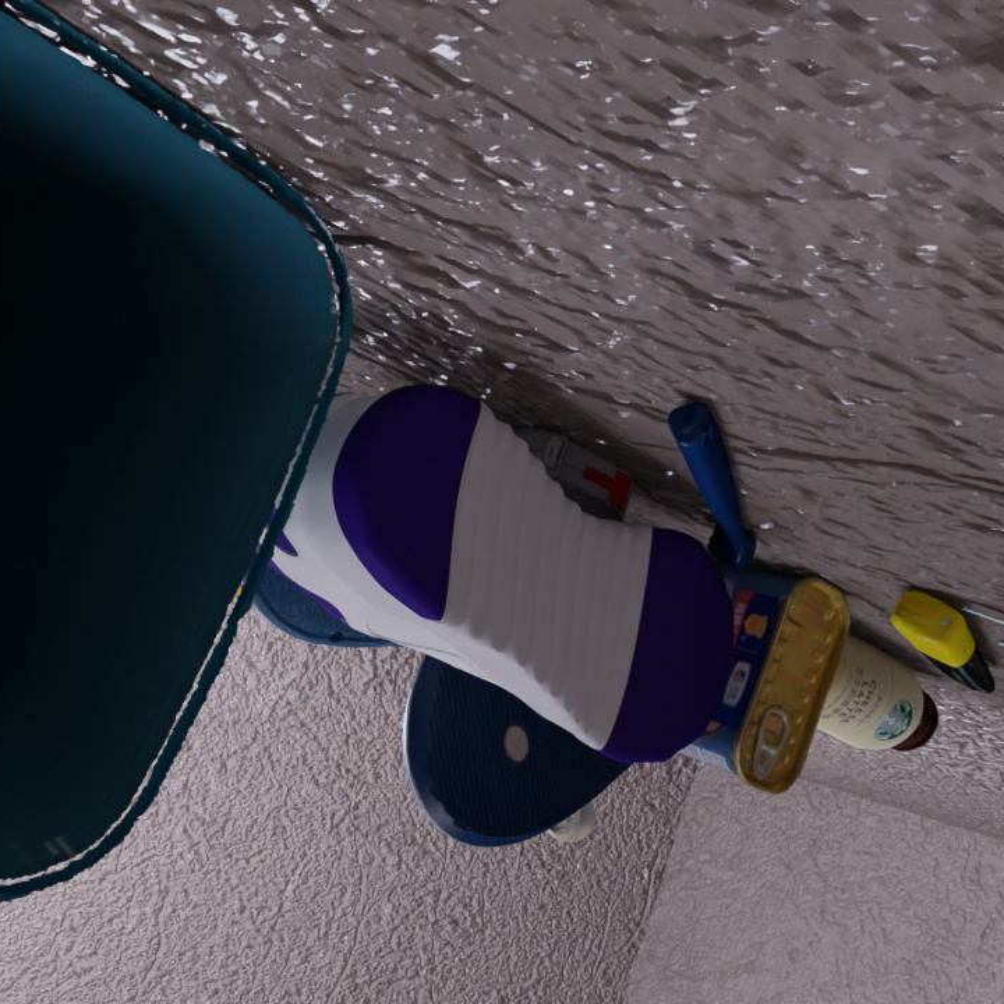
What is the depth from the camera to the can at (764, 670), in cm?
60.2
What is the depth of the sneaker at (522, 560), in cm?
49.1
